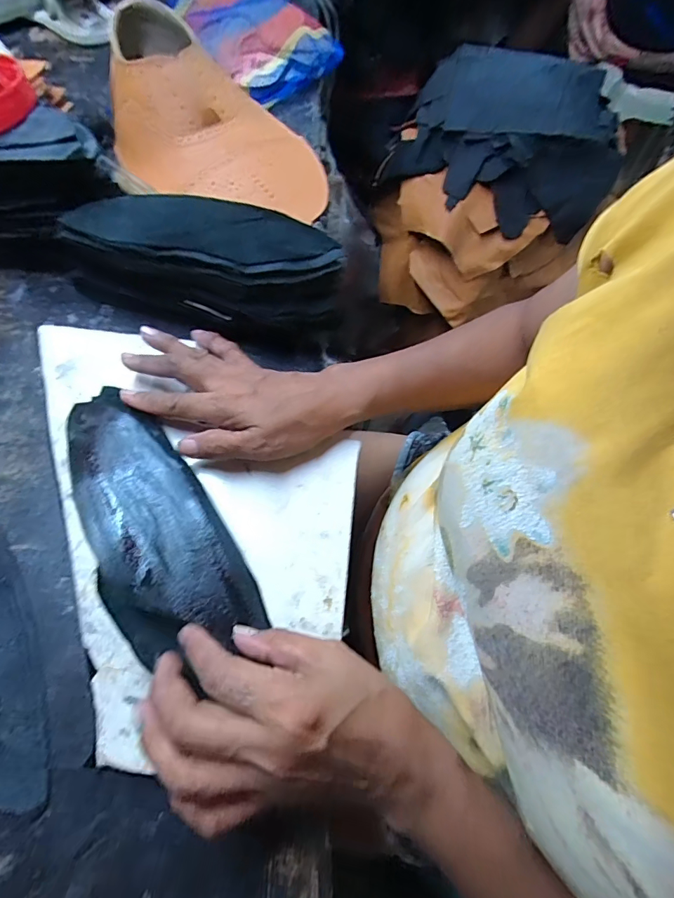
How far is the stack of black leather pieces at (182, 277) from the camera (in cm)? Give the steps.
Edge pixels: (57, 235), (338, 291)
Physical size ≈ 25.2 cm
Apparent size = √((338 − 57)² + (291 − 235)²) = 287 px
Focal length ≈ 440 px
Depth = focal length × physical size ÷ apparent size = 440 × 25.2 ÷ 287 = 38.6 cm
